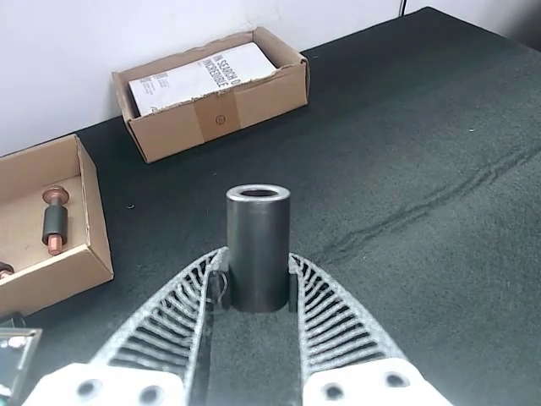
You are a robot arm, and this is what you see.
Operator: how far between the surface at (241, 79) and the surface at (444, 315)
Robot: 304 mm.
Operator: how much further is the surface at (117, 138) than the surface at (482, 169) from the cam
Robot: 127 mm.
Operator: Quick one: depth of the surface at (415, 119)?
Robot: 370 mm.
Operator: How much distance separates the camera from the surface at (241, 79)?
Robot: 419 mm.
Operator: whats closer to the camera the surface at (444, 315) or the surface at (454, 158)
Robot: The surface at (444, 315).
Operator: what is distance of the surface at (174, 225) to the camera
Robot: 331 mm.
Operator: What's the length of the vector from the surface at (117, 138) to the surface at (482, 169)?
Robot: 372 mm.
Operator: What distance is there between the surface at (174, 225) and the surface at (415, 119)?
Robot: 246 mm.
